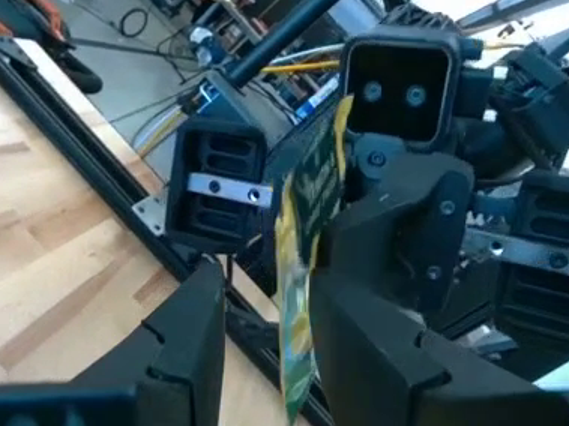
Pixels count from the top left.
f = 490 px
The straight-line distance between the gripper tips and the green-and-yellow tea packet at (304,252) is 0.013 meters.
